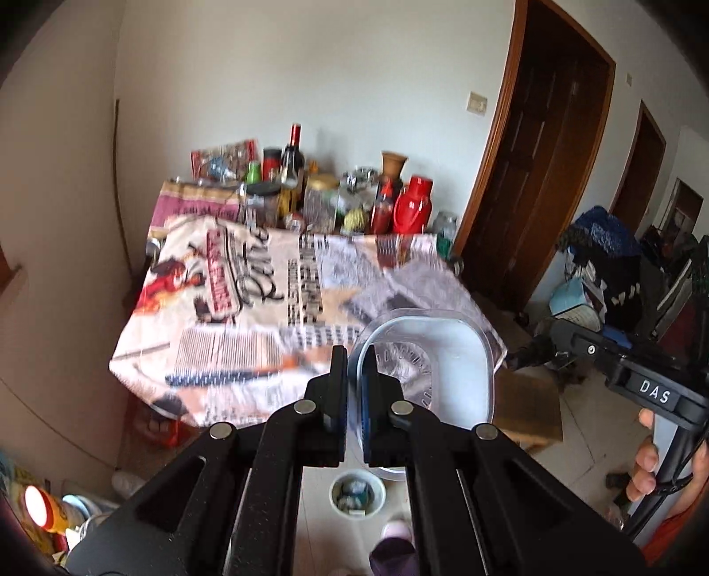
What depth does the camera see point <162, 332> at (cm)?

40.9

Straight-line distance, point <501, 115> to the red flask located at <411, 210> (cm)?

70.2

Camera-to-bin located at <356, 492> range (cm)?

73.6

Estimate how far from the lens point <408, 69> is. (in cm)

74.0

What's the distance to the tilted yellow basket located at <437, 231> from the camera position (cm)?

Not found.

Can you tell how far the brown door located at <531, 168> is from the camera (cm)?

146.4

